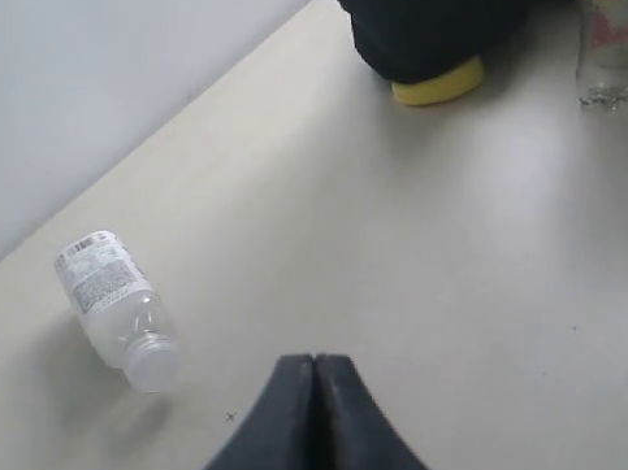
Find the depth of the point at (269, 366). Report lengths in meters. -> 0.486 meters
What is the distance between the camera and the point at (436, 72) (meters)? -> 0.694 meters
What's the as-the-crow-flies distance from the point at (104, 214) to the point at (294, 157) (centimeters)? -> 22.3 centimeters
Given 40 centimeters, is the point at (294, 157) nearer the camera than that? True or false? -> false
